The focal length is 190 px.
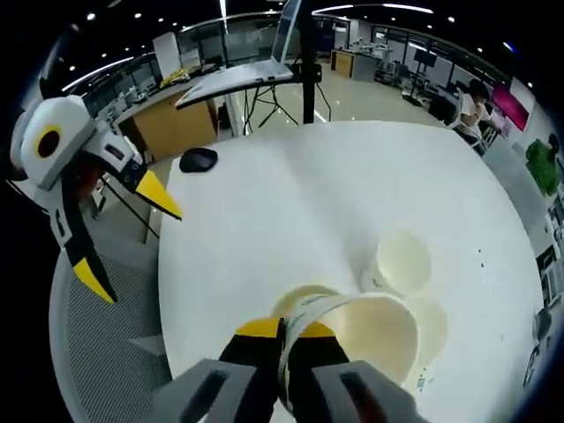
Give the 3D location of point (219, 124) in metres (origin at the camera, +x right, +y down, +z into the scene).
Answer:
(-0.715, -1.019, 1.880)

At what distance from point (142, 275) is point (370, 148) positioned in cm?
54.2

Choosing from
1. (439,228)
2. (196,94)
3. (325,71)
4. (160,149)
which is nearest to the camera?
(439,228)

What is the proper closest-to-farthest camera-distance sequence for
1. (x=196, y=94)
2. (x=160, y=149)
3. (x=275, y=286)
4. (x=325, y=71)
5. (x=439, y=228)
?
(x=275, y=286) → (x=439, y=228) → (x=196, y=94) → (x=160, y=149) → (x=325, y=71)

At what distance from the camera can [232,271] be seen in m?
0.244

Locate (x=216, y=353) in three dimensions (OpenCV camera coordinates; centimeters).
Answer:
(-8.6, 18.0, 17.5)

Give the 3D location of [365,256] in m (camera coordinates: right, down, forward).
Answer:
(0.122, 0.064, 0.245)

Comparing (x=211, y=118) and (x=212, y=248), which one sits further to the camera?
(x=211, y=118)

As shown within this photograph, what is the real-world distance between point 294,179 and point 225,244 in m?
0.169

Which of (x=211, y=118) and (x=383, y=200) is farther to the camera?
(x=211, y=118)

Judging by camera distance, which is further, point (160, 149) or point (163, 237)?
point (160, 149)

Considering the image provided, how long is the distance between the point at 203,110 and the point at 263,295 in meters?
1.718

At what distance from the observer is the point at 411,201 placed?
0.301 meters

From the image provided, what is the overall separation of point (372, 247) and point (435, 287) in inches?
5.39

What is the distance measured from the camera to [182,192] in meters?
0.344

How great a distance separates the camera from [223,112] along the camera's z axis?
1792 mm

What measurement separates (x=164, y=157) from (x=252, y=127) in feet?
3.284

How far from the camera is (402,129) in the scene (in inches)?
18.84

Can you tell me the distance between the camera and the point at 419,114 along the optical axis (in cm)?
233.4

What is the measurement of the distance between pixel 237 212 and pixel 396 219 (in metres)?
0.275

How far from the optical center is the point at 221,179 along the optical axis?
0.354 metres

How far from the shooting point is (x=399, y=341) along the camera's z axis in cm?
7.8

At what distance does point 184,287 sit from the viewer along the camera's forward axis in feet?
0.754
